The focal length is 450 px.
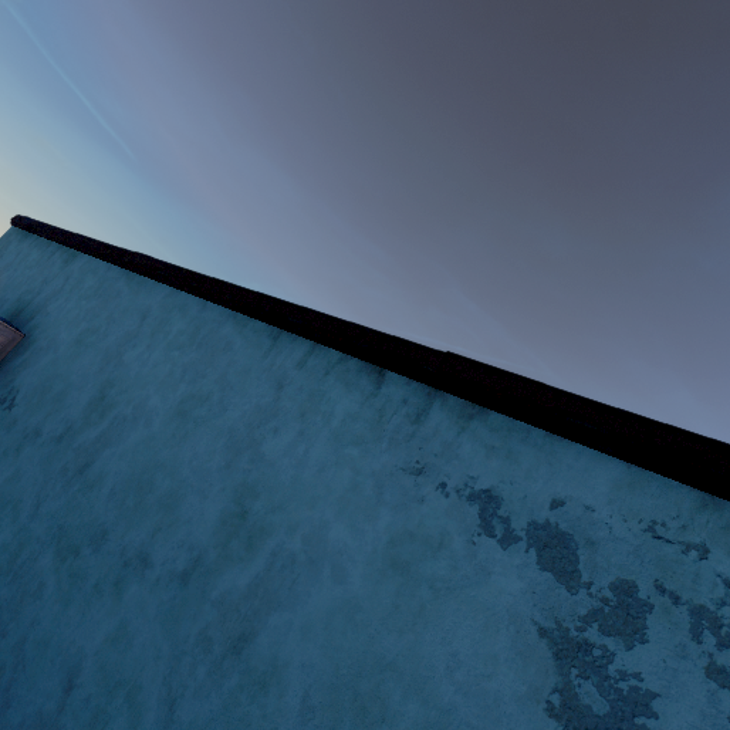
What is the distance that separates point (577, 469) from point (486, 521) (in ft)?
1.98

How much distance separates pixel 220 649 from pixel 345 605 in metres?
0.88

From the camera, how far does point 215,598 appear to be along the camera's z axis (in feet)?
10.4

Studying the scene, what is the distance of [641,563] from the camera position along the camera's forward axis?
7.75 feet

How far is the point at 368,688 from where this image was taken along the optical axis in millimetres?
2549

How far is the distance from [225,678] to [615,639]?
2.20 m

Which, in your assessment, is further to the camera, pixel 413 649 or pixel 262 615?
pixel 262 615

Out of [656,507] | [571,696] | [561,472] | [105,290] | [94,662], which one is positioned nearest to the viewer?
[571,696]

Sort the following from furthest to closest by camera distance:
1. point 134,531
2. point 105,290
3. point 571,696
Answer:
point 105,290, point 134,531, point 571,696

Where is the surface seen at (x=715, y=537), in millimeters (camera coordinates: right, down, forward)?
(1696, 832, 2300)

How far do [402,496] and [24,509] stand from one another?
380cm

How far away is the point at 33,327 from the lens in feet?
20.9

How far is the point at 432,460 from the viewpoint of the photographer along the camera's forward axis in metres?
3.05

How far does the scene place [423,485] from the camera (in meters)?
2.99

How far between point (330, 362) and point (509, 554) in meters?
1.96

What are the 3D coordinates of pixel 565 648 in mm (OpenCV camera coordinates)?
(967, 1362, 2311)

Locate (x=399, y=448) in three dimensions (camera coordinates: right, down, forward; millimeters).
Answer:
(237, 569, 3193)

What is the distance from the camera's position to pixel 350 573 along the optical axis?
2.89 meters

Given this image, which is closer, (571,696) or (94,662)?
(571,696)

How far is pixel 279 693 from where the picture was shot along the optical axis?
2.71 m

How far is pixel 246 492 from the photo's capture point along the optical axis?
3502 mm

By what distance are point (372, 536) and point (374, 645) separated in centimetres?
57

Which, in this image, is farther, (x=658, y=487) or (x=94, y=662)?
(x=94, y=662)
